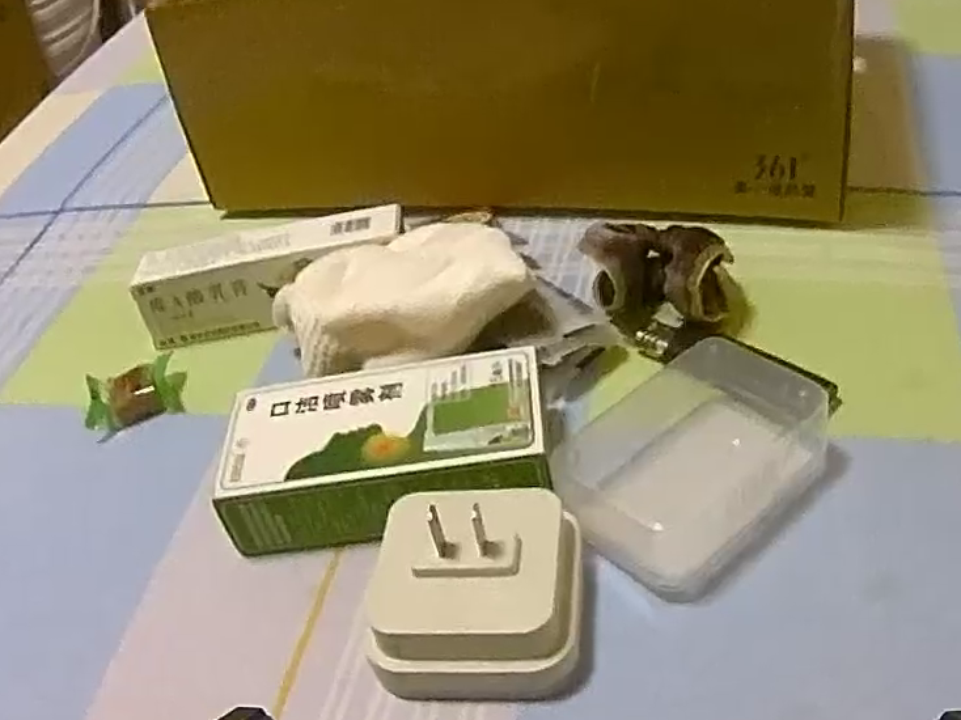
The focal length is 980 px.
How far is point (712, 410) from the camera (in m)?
0.366
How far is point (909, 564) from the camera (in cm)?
31.4
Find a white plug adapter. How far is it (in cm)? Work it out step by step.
Pixel: (477, 579)
Edge pixels: (368, 594), (580, 594)
Size in pixels = 580 - 368 = 212 px
True size ≈ 6.4 cm
Distance = focal length * true size / size in pixels = 980 * 6.4 / 212 = 29.6 cm
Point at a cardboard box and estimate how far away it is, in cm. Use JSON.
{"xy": [579, 29], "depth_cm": 39.0}
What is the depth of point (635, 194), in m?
0.453
